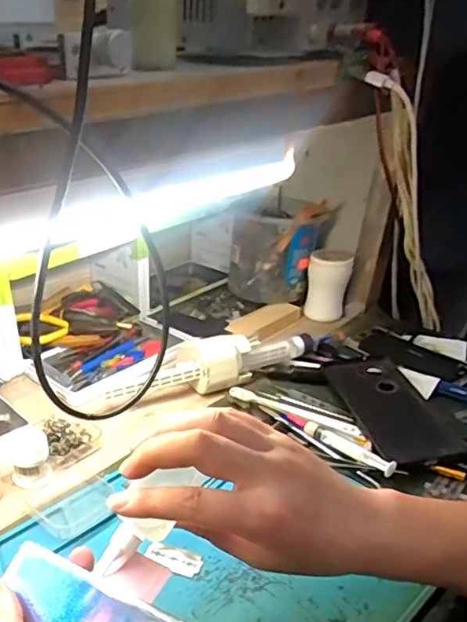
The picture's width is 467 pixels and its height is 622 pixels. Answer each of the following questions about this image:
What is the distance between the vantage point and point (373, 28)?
1.817ft

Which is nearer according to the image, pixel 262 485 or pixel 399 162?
pixel 262 485

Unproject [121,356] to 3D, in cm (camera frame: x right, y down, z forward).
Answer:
(-13.4, 5.6, 65.0)

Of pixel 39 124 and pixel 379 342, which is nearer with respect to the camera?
pixel 39 124

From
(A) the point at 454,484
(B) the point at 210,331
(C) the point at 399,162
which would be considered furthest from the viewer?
(B) the point at 210,331

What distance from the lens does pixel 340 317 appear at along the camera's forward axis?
0.786 metres

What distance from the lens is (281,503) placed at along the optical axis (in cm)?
28.3

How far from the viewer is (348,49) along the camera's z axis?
1.829ft

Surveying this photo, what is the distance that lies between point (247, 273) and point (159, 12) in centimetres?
37.1

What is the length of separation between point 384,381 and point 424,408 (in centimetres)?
5.2

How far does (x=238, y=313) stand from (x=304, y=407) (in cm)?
22.6

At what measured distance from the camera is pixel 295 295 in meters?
0.784

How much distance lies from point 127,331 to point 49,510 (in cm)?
29.9

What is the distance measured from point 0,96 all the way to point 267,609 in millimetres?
348

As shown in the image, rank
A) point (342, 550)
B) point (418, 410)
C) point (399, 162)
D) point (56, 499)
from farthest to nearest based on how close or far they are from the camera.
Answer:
point (399, 162), point (418, 410), point (56, 499), point (342, 550)

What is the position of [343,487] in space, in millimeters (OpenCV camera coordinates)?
(65, 106, 328)

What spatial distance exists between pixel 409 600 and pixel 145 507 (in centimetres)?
20.6

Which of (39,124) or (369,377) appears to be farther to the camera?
(369,377)

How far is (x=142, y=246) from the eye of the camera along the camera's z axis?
2.276ft

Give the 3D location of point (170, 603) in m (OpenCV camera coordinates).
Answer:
(-0.041, 0.199, 0.344)

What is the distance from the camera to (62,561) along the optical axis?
292 millimetres

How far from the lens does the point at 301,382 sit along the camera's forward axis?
0.609 m

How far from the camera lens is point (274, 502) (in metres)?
0.281
